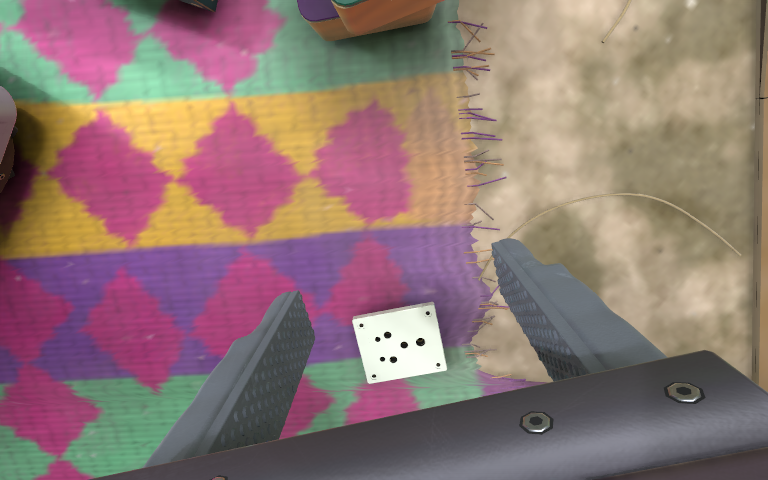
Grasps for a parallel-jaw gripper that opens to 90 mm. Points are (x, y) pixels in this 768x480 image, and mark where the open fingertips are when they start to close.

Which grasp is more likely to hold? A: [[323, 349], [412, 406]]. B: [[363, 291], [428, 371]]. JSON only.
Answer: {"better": "B", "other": "slips"}

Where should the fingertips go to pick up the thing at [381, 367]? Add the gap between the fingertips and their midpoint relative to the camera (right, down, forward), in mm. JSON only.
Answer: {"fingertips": [[348, 341], [452, 322]], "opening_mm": 84, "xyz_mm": [13, 73, 346]}

